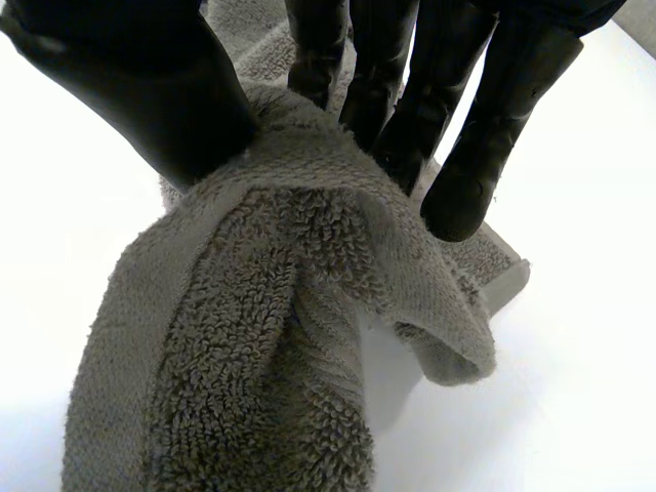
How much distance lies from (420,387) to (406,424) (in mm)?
20

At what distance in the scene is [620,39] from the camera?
0.547 m

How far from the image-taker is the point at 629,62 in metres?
0.520

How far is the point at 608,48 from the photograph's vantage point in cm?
52.2

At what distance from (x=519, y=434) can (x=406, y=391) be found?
65 mm

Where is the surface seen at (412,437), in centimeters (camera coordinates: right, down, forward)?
(4.3, 9.5, 19.6)

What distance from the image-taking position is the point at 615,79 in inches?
19.06

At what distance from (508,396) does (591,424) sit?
56mm

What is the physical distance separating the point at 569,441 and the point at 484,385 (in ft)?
0.185

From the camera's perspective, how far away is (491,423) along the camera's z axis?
208mm

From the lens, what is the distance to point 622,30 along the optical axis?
570mm

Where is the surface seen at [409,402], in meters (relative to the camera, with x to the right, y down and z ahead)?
(0.043, 0.080, 0.201)

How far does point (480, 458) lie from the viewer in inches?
7.83

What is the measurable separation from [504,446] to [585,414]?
6.2 cm

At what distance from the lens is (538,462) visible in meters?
0.207

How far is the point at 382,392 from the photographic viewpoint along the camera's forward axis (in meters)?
0.203

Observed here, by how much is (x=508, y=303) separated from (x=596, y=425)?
0.080 meters

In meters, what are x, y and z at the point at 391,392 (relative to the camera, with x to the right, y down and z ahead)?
(0.034, 0.076, 0.204)
